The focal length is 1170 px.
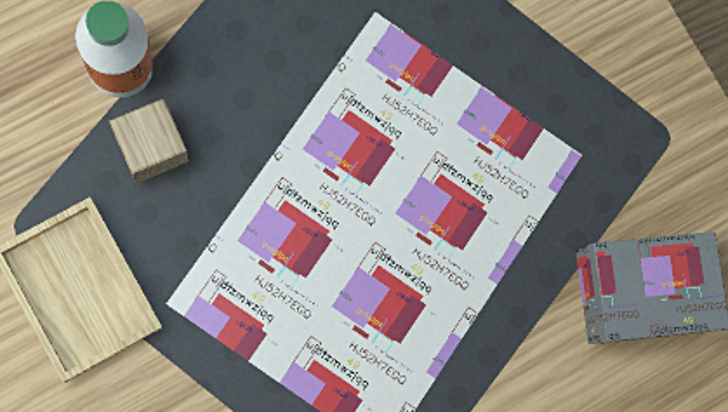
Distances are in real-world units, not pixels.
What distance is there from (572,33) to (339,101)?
0.686 ft

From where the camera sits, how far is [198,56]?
95.8 cm

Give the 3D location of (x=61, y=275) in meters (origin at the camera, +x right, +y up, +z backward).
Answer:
(-0.237, -0.055, -0.914)

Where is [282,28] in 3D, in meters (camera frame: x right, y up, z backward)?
(-0.068, 0.147, -0.971)

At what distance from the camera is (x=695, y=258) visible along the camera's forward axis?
931mm

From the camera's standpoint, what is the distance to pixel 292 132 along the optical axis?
37.70 inches

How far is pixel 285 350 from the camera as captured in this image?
36.58 inches

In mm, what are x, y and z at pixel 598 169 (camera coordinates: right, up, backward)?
(195, 30, -984)

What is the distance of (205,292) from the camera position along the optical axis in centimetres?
92.9

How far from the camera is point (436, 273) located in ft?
3.129

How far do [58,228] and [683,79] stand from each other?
0.536m

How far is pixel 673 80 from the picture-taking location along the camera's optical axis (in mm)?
1006

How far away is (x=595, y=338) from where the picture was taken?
0.940m

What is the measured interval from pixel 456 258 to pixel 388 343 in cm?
8.9

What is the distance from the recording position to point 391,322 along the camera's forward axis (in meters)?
0.943
